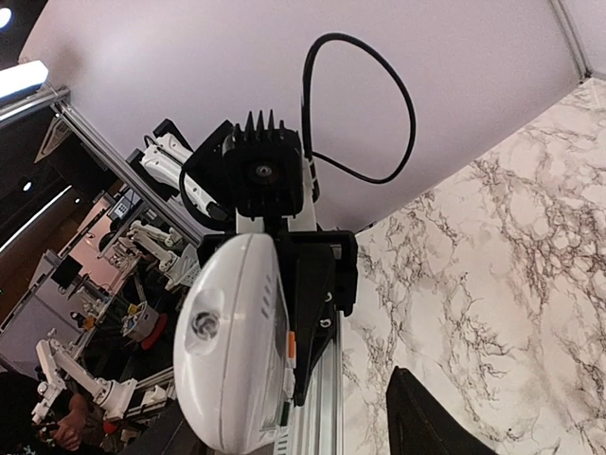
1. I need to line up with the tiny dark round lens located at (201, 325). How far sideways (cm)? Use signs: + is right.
-2.2
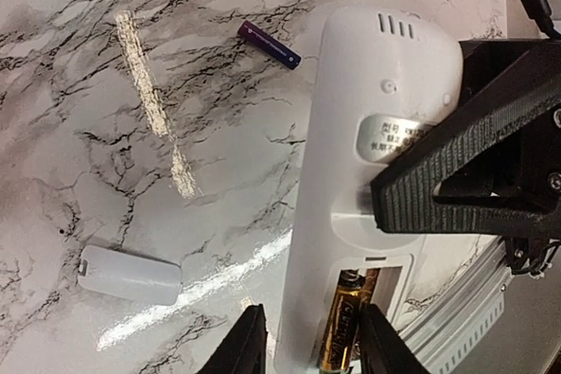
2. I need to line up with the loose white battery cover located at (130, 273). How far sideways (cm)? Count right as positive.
-10.2
